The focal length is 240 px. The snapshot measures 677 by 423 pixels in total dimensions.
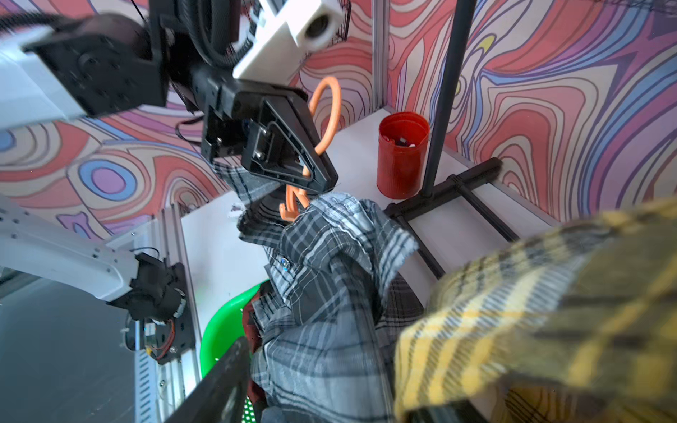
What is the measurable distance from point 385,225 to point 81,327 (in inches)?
28.65

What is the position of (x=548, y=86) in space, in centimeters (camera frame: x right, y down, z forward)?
(37.6, -21.0, 45.1)

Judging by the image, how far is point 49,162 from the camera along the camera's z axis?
48.6 centimetres

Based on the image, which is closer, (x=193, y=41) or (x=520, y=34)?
(x=193, y=41)

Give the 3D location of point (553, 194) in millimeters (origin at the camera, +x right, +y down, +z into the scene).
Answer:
(446, -32, 525)

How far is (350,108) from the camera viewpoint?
81.8 centimetres

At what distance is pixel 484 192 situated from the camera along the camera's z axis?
0.581 m

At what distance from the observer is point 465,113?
0.618m

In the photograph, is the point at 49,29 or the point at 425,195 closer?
the point at 49,29

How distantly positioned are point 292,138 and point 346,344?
14.3cm

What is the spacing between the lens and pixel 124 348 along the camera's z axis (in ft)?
1.541

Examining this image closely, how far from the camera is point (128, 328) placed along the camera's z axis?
1.602 ft

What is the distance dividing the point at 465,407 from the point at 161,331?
23.33 inches

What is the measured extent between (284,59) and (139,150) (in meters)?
0.576

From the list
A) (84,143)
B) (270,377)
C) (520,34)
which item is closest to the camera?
(270,377)

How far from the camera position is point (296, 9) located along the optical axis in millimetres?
161

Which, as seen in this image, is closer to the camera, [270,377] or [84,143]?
[270,377]

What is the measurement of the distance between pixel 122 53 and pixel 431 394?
290 millimetres

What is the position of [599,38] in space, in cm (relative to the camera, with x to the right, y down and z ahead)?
(38.4, -23.8, 37.6)

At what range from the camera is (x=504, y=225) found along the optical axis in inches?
19.25

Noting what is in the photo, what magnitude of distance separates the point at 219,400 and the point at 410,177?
538 millimetres

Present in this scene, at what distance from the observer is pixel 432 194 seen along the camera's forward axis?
1.798 ft

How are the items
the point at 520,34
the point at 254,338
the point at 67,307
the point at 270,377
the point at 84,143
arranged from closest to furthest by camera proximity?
the point at 270,377 < the point at 254,338 < the point at 520,34 < the point at 84,143 < the point at 67,307
